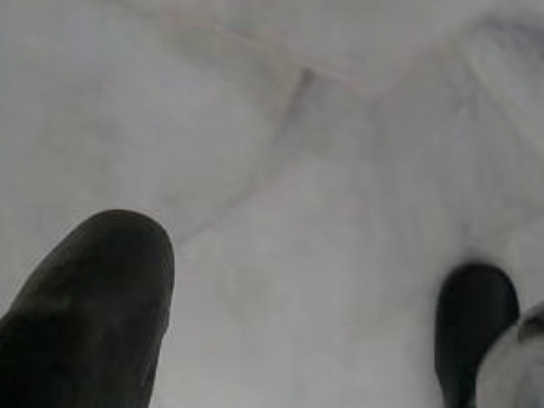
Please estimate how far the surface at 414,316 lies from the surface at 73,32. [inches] 14.8 in
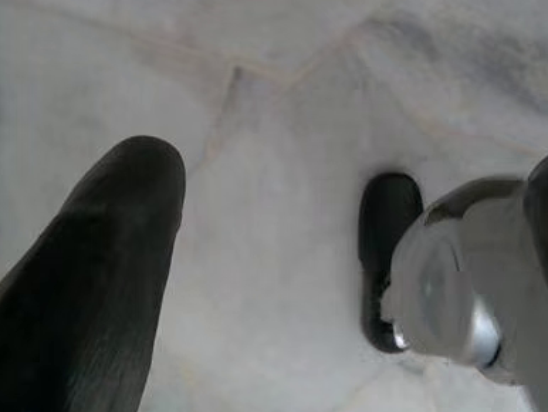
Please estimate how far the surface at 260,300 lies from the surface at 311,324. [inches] 2.5 in
